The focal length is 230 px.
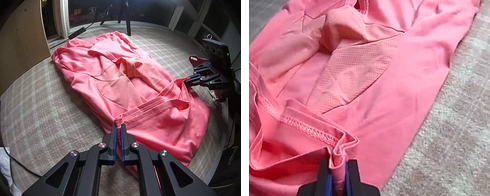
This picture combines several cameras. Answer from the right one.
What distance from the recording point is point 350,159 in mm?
115

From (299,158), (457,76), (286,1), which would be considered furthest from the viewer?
(286,1)

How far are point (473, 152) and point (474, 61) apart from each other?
74 mm

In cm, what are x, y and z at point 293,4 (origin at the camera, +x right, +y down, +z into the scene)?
(-8.9, -11.4, 25.0)

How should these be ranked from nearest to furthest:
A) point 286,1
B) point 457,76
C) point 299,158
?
point 299,158 → point 457,76 → point 286,1

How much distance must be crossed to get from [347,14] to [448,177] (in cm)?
14.5

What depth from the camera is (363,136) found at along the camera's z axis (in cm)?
13.6

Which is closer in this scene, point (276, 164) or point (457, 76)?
point (276, 164)

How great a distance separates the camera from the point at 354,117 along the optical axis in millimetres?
145

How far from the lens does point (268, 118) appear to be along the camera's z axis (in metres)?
0.152

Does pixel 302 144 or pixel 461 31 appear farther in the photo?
pixel 461 31

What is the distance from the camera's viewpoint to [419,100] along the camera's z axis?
0.146 meters

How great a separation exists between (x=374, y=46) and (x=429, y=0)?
80 mm

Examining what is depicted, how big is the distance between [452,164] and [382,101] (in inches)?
2.33

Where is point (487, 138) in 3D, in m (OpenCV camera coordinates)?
(0.075, 0.024, 0.129)

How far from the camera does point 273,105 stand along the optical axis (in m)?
0.162

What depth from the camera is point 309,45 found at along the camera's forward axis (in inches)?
7.64

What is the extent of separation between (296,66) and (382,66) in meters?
0.081

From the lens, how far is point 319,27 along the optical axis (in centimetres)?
19.5

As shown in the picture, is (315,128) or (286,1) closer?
(315,128)

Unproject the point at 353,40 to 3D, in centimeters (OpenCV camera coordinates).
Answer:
(-1.2, -4.6, 17.9)

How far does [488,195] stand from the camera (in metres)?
0.110

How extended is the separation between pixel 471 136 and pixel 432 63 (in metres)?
0.058
